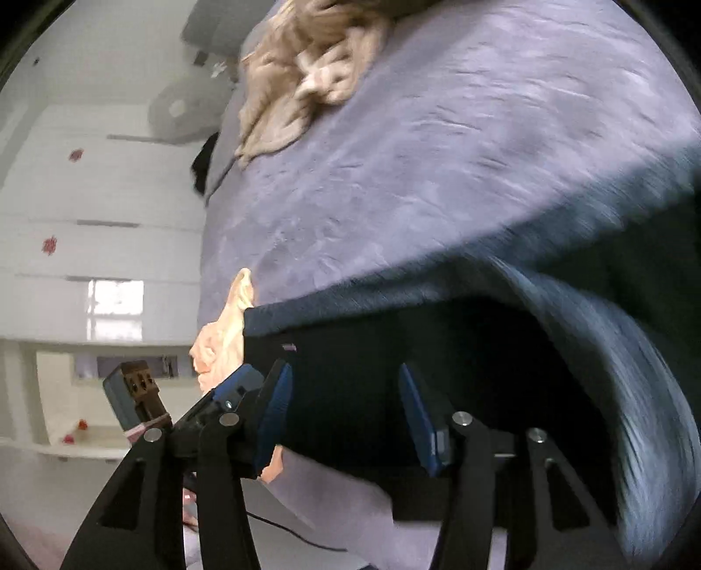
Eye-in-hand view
**Depth reading at point [464, 141]? Measure in centimeters. No need to be exact. Just the number.**
16

**Point [190, 180] or point [432, 433], which one's closer?**
point [432, 433]

**point [183, 293] further from lens than point [258, 89]
Yes or no?**
Yes

**Compute the norm of the vector from point [464, 141] to point [432, 433]. Measure in centimeters. No need to be exact. Just the number.**
19

**Estimate the camera's range to point [311, 423]. Measure in centimeters. No need to be exact. Just the number.**
27

